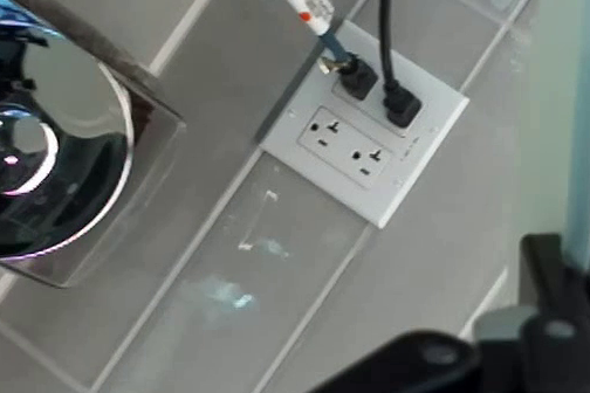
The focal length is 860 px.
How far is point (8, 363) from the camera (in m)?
0.653
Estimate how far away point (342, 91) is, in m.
0.647
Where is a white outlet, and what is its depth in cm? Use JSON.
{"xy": [333, 136], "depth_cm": 64.6}
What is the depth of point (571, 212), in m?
0.156
